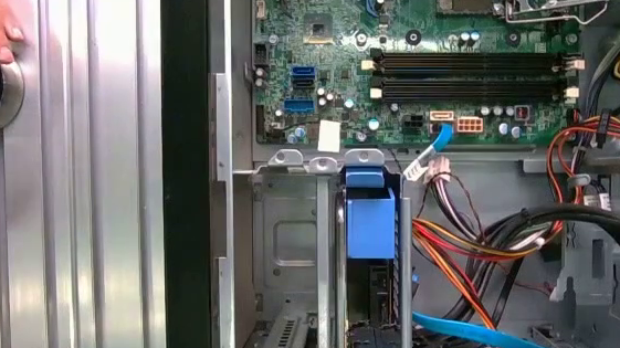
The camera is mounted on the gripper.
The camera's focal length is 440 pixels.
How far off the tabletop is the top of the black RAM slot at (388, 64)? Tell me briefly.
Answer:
It reaches 0.019 metres.
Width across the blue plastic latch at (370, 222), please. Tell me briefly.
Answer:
0.021 metres wide.
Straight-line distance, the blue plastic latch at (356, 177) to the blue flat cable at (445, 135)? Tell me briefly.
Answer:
approx 0.123 metres
